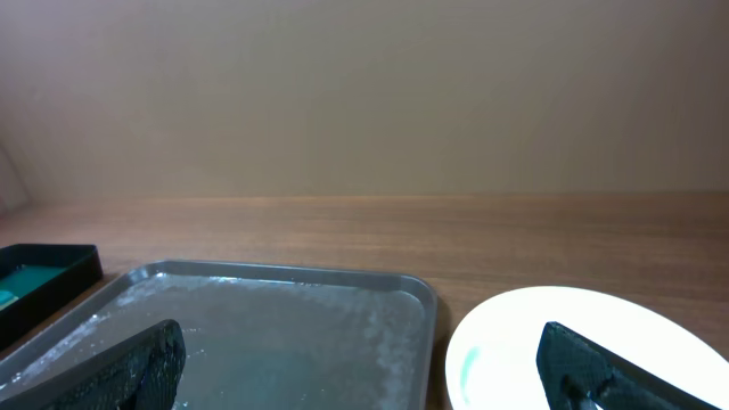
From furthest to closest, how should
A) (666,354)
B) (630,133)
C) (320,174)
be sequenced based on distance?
1. (320,174)
2. (630,133)
3. (666,354)

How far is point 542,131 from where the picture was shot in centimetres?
53.4

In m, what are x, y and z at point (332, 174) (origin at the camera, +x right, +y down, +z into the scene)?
(-0.051, -0.050, 0.647)

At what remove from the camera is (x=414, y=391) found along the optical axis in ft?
0.938

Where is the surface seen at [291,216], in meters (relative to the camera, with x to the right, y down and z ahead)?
(-0.115, 0.022, 0.607)

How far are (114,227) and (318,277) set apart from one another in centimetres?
45.7

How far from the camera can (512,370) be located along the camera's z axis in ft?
0.958

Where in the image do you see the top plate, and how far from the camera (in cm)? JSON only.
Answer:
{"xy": [604, 322], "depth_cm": 30.7}

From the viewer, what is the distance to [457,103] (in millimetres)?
543

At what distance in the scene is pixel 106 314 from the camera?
1.393ft

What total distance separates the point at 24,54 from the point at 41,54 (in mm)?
40

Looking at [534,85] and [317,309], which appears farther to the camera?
[534,85]

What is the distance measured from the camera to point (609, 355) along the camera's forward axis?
0.073m

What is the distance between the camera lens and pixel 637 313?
29.4 centimetres

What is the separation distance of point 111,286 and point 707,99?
793 mm

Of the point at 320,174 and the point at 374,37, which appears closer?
the point at 374,37

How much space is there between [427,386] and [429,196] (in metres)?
0.365

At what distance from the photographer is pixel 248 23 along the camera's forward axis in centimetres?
56.2
